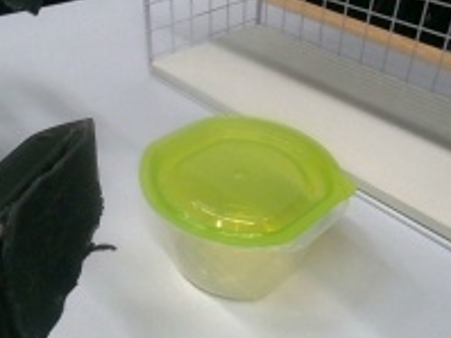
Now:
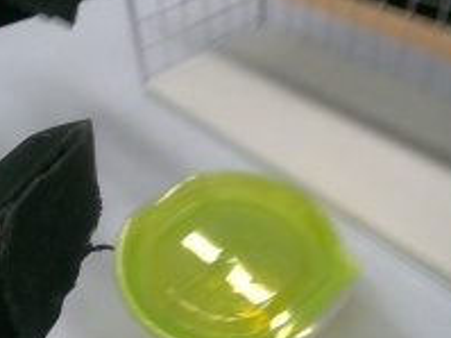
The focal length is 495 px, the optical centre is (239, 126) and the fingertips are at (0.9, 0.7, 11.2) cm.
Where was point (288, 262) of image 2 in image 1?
[292, 184]
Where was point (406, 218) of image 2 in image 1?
[392, 177]
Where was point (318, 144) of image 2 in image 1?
[312, 117]
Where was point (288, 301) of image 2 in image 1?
[293, 210]
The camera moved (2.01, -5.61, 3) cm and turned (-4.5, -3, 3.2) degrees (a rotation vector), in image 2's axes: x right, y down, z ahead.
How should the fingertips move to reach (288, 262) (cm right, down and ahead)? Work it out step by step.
Same point in image 1: (292, 184)
Lens distortion: small
With the camera's turn undone = (292, 184) rotated by (4.5, 3, -3.2) degrees = (320, 141)
Shift in y = 141 - 262 = -121 px
Pixels from centre = 141 - 126 = 15 px
Depth = (focal length × move down - pixels from centre × move ahead) / shift = (495 × (-5.61) - 15 × 3) / (-121) = (-2776.95 - 45) / (-121) = -2821.95 / (-121) = 23.3 cm
Right of the camera = (x - centre x) × depth / focal length = (288 - 239) × 23.3 / 495 = 2.3 cm
Down from the camera = (y - centre y) × depth / focal length = (262 - 126) × 23.3 / 495 = 6.4 cm
Offset = (right, down, depth) - fingertips = (2.3, 6.4, 23.3) - (0.9, 0.7, 11.2) = (1.4, 5.7, 12.1) cm
Would the fingertips close on that exact spot? no
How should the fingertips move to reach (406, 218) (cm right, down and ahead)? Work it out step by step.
Same point in image 1: (392, 177)
Lens distortion: small
With the camera's turn undone = (392, 177) rotated by (4.5, 3, -3.2) degrees = (422, 129)
Shift in y = 129 - 218 = -89 px
Pixels from centre = 129 - 126 = 3 px
Depth = (focal length × move down - pixels from centre × move ahead) / shift = (495 × (-5.61) - 3 × 3) / (-89) = (-2776.95 - 9) / (-89) = -2785.95 / (-89) = 31.3 cm
Right of the camera = (x - centre x) × depth / focal length = (406 - 239) × 31.3 / 495 = 10.6 cm
Down from the camera = (y - centre y) × depth / focal length = (218 - 126) × 31.3 / 495 = 5.8 cm
Offset = (right, down, depth) - fingertips = (10.6, 5.8, 31.3) - (0.9, 0.7, 11.2) = (9.7, 5.1, 20.1) cm
Would the fingertips close on that exact spot? no
